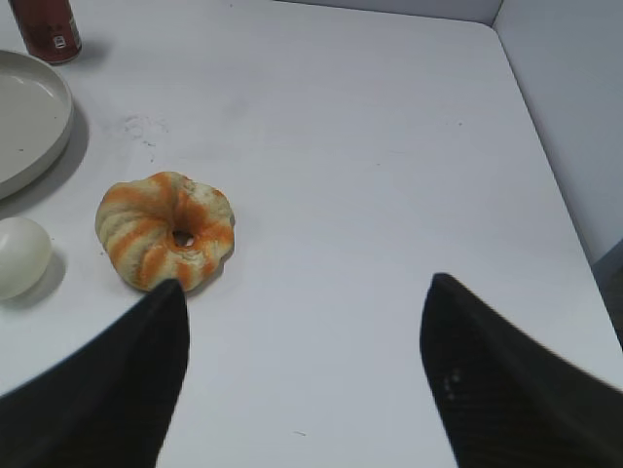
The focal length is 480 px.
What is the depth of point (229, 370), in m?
0.343
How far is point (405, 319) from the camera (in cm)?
38.1
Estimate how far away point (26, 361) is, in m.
0.336
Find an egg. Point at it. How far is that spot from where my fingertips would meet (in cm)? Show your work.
Where the fingertips would meet: pixel (309, 316), depth ≈ 12.1 cm
Egg: pixel (21, 257), depth ≈ 34.1 cm
Ahead = object depth − fingertip depth = 34.1 − 12.1 = 22.0 cm
Right of the fingertips ≈ -20.6 cm
Down from the fingertips ≈ 0.4 cm
Straight-line distance = √(ahead² + right² + down²) = √(22.0² + (-20.6)² + 0.4²) = 30.1 cm
